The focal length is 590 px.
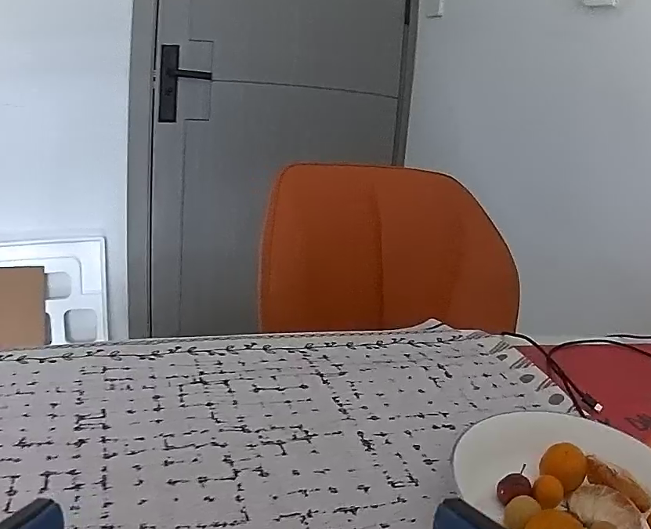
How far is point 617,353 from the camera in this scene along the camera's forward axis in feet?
2.36

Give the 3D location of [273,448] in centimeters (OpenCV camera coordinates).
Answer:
(-3.8, 13.5, 41.3)

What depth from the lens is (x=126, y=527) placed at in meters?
0.31

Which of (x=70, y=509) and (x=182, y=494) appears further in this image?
(x=182, y=494)

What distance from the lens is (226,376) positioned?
0.51 metres

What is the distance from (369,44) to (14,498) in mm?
1741

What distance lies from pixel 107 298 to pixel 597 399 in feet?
4.87

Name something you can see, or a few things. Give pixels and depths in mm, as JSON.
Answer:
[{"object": "orange chair", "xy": [385, 251], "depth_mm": 954}]

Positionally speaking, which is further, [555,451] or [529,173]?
[529,173]

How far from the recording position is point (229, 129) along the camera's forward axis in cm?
171.4

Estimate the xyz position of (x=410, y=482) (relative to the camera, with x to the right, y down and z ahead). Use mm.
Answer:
(64, 155, 398)

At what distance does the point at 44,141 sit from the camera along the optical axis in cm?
153.6

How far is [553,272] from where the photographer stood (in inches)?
49.94

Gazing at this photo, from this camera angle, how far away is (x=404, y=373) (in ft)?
1.83

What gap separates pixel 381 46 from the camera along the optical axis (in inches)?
71.08

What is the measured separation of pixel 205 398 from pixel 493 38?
133.6 centimetres

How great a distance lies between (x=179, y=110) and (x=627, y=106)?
1196mm

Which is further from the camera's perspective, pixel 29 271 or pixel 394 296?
pixel 29 271
